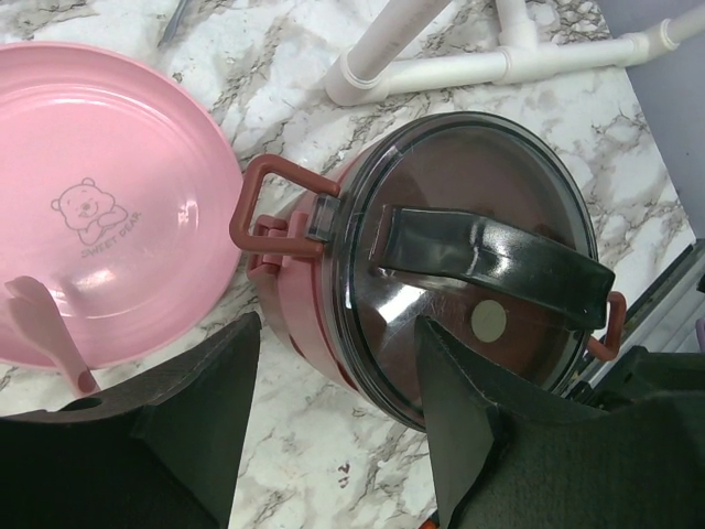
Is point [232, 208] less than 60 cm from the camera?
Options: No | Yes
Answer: Yes
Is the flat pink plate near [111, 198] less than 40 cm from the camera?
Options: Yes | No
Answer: Yes
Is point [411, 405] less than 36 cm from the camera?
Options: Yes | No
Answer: Yes
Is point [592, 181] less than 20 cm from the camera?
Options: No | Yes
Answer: No
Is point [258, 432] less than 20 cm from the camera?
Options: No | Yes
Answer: No
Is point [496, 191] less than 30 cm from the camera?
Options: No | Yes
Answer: Yes
